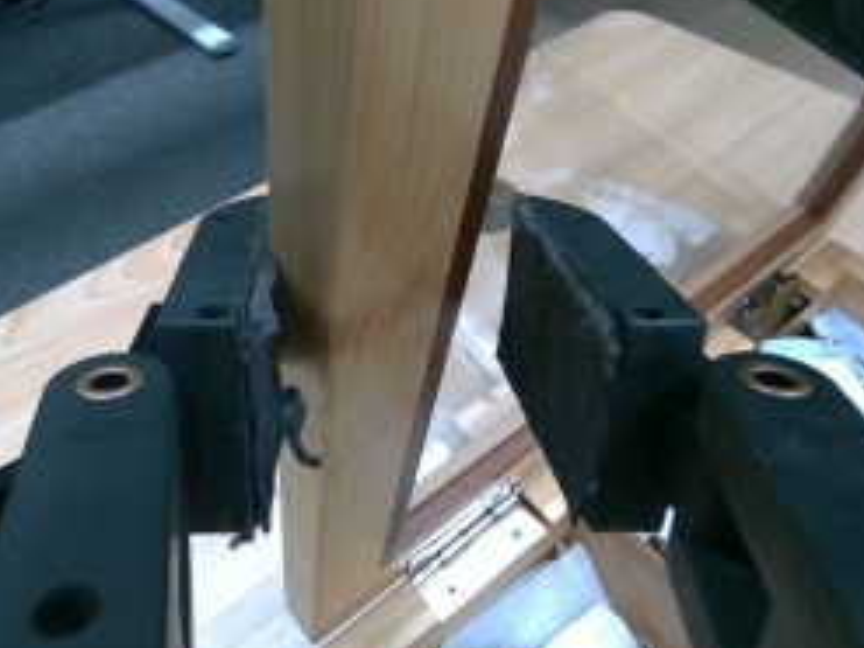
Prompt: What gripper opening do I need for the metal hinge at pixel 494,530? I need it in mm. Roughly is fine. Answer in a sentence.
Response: My estimate is 17 millimeters.

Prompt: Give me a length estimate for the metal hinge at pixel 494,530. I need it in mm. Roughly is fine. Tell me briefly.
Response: close to 36 millimeters

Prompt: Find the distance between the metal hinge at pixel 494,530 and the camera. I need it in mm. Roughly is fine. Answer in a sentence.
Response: I'd estimate 195 millimeters.

